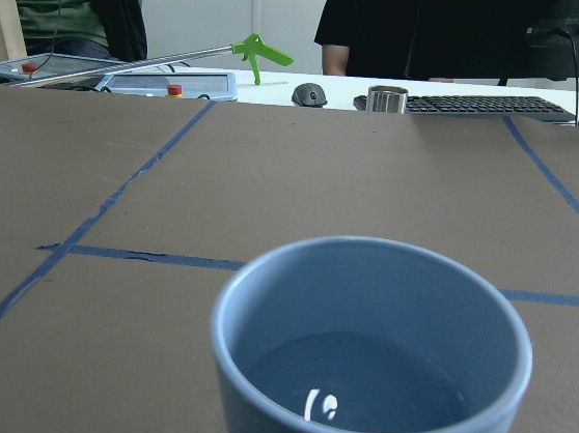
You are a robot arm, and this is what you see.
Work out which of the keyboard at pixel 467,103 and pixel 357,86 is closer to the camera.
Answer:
keyboard at pixel 467,103
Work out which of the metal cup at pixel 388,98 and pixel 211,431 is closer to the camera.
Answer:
pixel 211,431
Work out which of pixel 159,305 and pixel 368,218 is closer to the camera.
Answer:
pixel 159,305
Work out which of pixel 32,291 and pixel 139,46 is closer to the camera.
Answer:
pixel 32,291
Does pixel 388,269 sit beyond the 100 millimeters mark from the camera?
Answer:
yep
